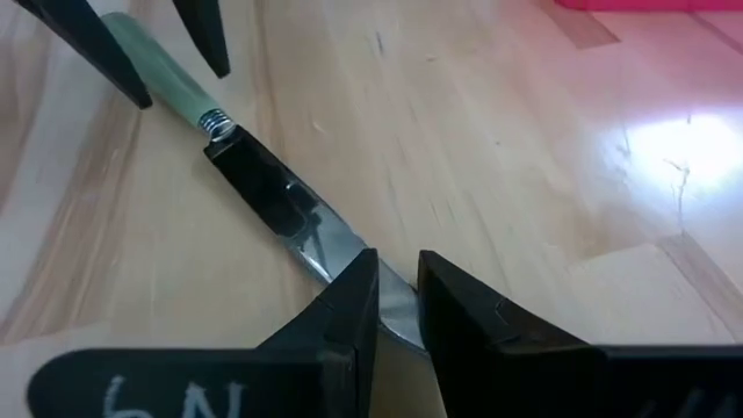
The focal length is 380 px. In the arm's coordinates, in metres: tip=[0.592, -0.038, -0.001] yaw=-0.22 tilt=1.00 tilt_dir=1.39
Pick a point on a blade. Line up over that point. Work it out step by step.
Blade: pixel (318, 237)
Spot straight below the gripper: (403, 271)
Gap right in the image ≈ -0.022 m
Gap up in the image ≈ 0.002 m
Image right, in the arm's axes = (cos(yaw), sin(yaw)) = (cos(-0.22), sin(-0.22)) = (0.976, -0.218)
Image up, in the arm's axes = (-sin(yaw), cos(yaw)) = (0.218, 0.976)
Move = gap right × image right + gap up × image up = -0.022 × (0.976, -0.218) + 0.002 × (0.218, 0.976) = (-0.021, 0.007) m
New position = tip + move = (0.592, -0.038) + (-0.021, 0.007) = (0.571, -0.031) m
Length of the move = √((-0.021)² + 0.007²) = 0.022 m
Lined up to begin with (within 0.02 m)? 0.022 ≥ 0.02, so no
